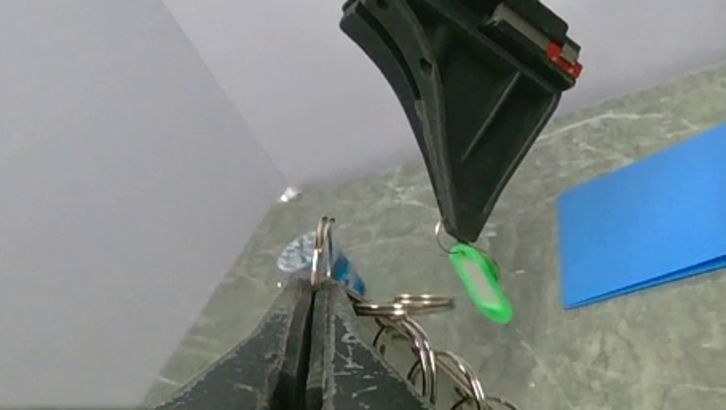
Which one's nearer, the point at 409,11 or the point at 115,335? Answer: The point at 409,11
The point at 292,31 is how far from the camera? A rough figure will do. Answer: Around 0.89 meters
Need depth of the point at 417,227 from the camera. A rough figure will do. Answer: Around 0.75 meters
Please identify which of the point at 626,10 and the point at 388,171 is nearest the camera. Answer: The point at 626,10
